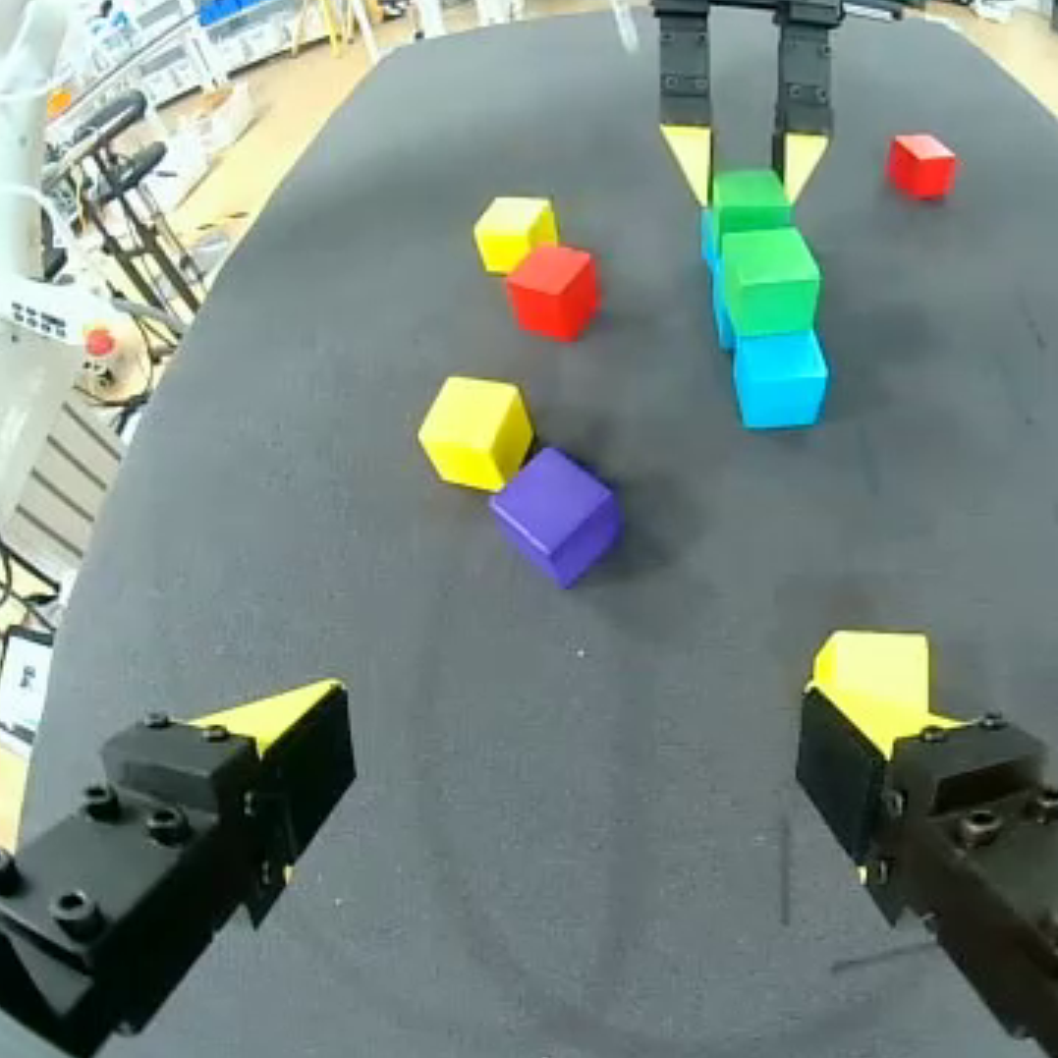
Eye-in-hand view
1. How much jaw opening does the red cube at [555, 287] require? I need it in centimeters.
About 4.0 cm.
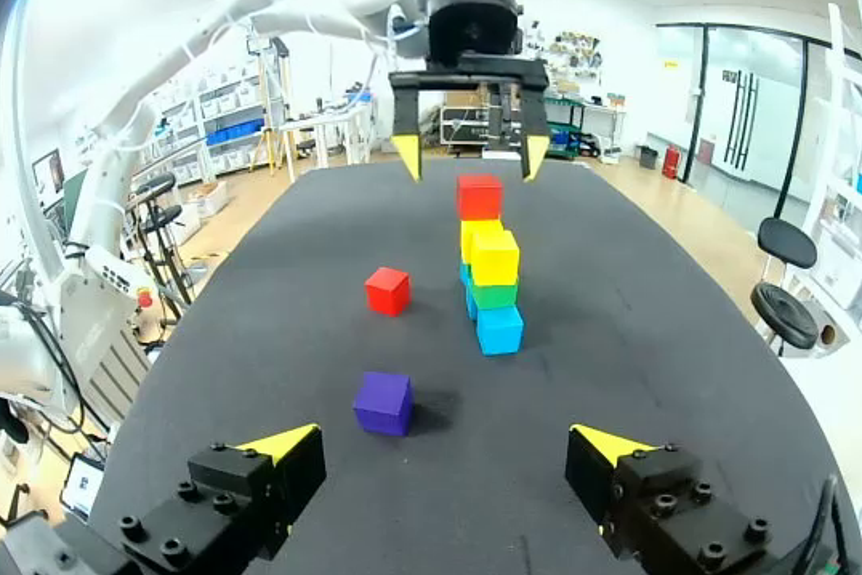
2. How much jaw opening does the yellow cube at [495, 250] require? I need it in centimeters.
About 3.3 cm.
